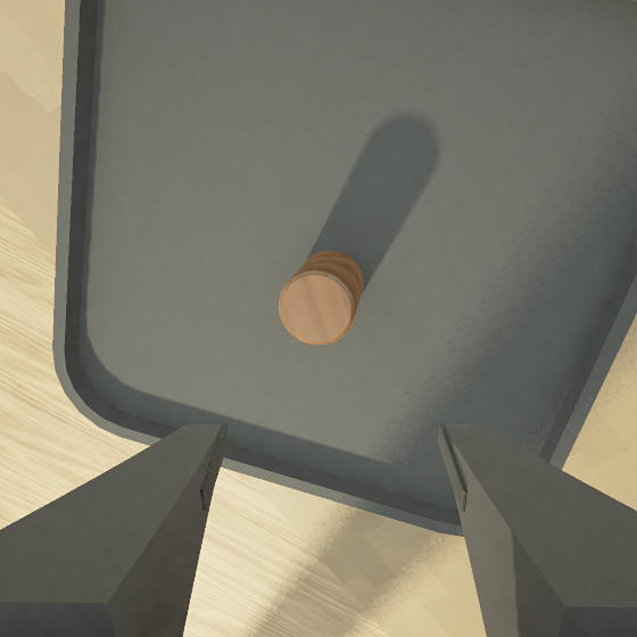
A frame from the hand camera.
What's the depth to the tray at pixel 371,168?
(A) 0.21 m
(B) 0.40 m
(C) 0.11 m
A

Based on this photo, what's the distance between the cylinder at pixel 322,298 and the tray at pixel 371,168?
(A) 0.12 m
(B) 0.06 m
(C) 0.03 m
B

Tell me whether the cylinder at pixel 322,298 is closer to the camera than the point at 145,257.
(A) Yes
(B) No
A

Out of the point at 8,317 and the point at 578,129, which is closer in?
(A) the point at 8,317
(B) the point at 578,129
B

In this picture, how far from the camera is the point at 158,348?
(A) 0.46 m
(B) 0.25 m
B

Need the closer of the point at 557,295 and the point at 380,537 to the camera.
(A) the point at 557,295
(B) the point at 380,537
A

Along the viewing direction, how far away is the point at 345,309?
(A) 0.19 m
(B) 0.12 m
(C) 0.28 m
A

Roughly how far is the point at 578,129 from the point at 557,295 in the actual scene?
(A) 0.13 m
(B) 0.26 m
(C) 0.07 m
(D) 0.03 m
C

